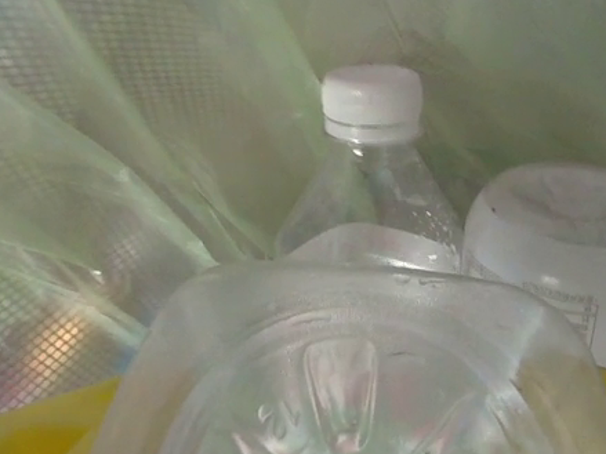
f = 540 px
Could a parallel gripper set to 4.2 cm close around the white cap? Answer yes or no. yes
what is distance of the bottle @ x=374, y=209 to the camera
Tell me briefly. Close to 18.6 cm.
